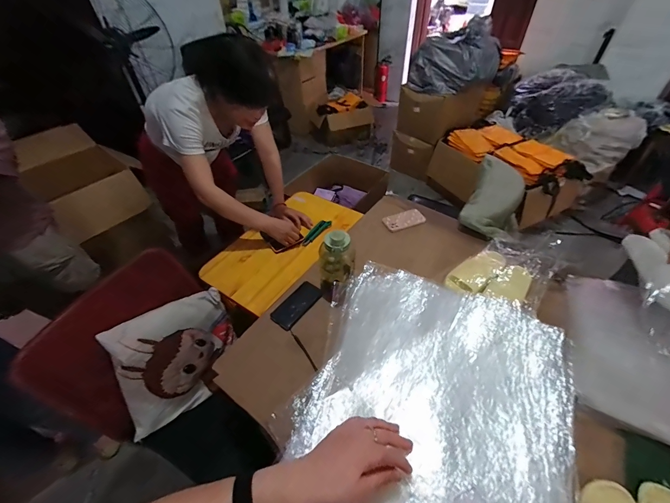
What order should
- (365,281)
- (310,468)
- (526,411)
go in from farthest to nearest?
(365,281), (526,411), (310,468)

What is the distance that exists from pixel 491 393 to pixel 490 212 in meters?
0.886

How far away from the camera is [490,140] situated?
2.540 metres

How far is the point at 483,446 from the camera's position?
0.438 m

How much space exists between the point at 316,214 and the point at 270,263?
0.322 m

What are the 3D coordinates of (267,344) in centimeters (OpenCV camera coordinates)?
(-19.3, 26.8, 87.3)

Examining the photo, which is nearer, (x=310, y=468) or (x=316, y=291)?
(x=310, y=468)

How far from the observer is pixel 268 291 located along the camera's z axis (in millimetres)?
1032

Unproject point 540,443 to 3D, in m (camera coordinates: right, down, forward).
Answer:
(0.295, 0.276, 0.438)

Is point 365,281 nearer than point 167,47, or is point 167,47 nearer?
point 365,281

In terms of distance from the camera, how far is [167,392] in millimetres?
932

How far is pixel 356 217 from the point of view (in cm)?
129.5

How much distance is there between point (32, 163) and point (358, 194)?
1648 mm

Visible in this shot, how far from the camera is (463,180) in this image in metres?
2.507

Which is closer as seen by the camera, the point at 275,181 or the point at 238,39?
the point at 238,39

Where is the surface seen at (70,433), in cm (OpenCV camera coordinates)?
(-106.1, 72.8, 122.2)

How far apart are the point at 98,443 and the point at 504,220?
6.257 feet

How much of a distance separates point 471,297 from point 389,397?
10.01 inches

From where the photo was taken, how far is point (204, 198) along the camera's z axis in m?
1.008

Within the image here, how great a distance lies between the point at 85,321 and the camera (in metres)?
0.757

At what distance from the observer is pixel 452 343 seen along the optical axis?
1.800 ft

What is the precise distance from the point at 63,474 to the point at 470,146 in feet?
9.996

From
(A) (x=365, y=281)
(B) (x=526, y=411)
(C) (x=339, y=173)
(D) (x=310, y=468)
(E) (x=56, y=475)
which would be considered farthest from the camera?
(C) (x=339, y=173)
